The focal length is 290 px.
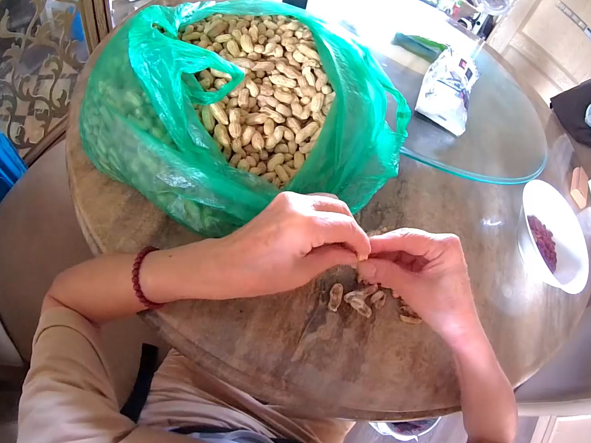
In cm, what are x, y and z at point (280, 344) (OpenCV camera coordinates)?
(-1.6, 12.0, 26.1)

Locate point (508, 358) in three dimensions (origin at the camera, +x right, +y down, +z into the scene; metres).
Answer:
(0.283, 0.194, 0.275)

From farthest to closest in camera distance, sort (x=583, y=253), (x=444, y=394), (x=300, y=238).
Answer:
(x=583, y=253) > (x=444, y=394) > (x=300, y=238)

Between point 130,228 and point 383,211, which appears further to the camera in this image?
point 383,211

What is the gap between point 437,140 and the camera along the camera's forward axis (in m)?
0.416

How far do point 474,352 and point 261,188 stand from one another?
242 mm

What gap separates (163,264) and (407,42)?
0.683 m

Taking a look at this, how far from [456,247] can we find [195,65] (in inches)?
10.15

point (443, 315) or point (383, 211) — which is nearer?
point (443, 315)

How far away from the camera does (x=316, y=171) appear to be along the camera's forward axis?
0.883 ft

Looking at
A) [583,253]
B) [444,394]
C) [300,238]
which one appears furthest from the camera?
[583,253]

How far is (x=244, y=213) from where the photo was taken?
240mm

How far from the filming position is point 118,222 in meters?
0.285

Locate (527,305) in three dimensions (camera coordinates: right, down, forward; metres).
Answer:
(0.349, 0.135, 0.315)

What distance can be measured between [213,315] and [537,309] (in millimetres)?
464

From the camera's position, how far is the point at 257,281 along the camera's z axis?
0.631 feet

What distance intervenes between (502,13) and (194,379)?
264.7 centimetres

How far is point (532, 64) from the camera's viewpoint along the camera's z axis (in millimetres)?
1368

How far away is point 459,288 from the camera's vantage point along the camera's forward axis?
0.636 feet

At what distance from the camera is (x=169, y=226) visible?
29.5cm

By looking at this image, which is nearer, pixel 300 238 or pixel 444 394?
pixel 300 238

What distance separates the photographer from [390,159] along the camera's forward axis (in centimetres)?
29.9

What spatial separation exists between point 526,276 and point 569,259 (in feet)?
0.358
